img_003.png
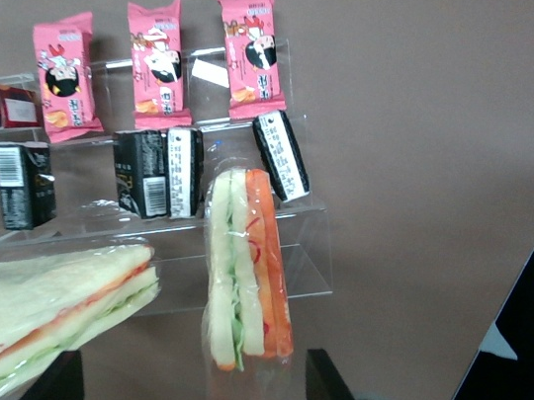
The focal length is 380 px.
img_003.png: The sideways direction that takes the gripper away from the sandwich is right.
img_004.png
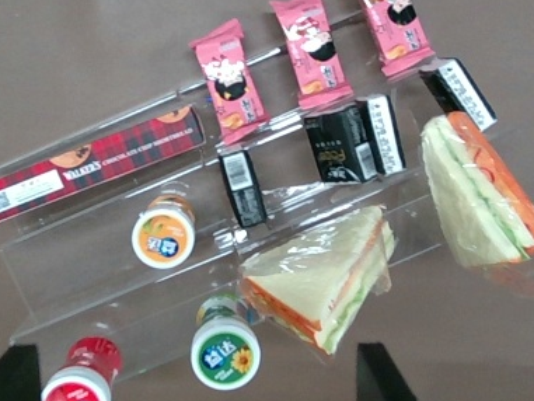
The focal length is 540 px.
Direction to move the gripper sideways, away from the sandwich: left.
